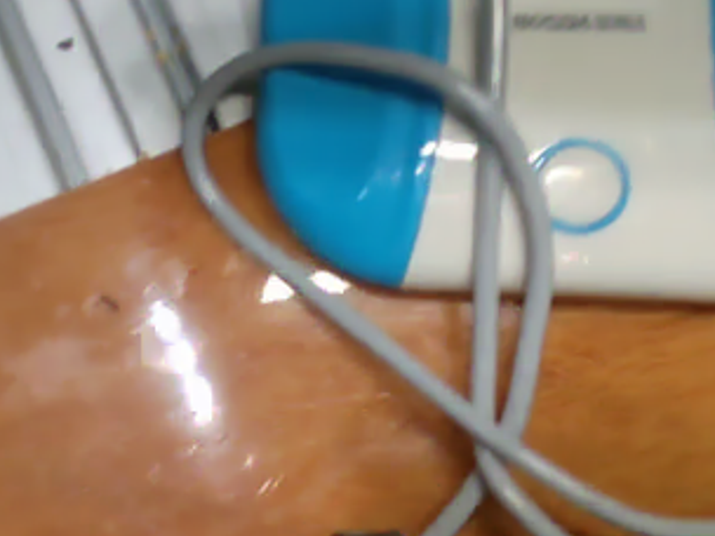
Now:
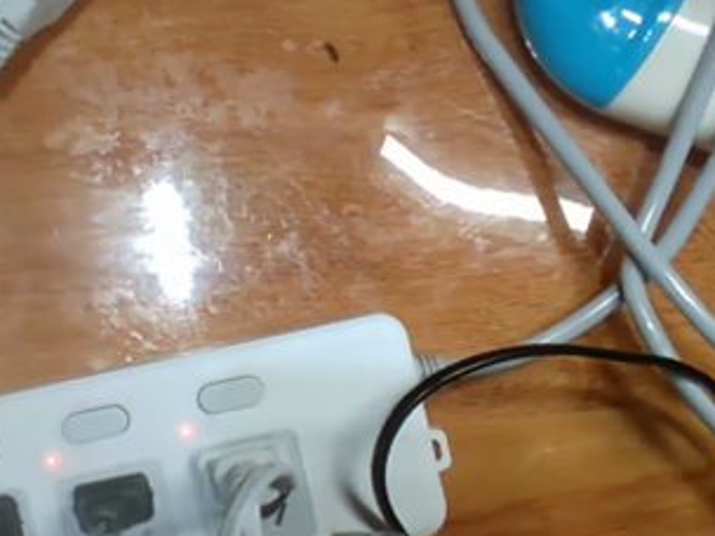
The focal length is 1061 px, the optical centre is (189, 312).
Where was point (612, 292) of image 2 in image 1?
[474, 481]
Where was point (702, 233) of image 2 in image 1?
[558, 375]
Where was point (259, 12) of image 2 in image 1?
[25, 282]
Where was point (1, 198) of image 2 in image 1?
out of view
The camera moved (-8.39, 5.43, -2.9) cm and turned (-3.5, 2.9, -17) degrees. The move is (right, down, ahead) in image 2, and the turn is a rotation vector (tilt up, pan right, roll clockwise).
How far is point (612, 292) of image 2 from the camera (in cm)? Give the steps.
Same point in image 1: (474, 481)
Lens distortion: small
With the camera's turn undone = (474, 481) rotated by (3.5, -2.9, 17) degrees = (365, 481)
Disparity in x = 365 - 612 = -247 px
Pixels from centre = 365 - 189 = 176 px
Depth = (focal length * move right - pixels from centre * move ahead) / disparity = (1061 * (-8.39) - 176 * (-2.9)) / (-247) = (-8901.79 - (-510.4)) / (-247) = -8391.39 / (-247) = 34.0 cm
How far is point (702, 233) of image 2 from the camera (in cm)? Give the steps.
Same point in image 1: (558, 375)
Lens distortion: small
With the camera's turn undone = (558, 375) rotated by (3.5, -2.9, 17) degrees = (474, 406)
Disparity in x = 474 - 702 = -228 px
Pixels from centre = 474 - 189 = 285 px
Depth = (focal length * move right - pixels from centre * move ahead) / disparity = (1061 * (-8.39) - 285 * (-2.9)) / (-228) = (-8901.79 - (-826.5)) / (-228) = -8075.29 / (-228) = 35.4 cm
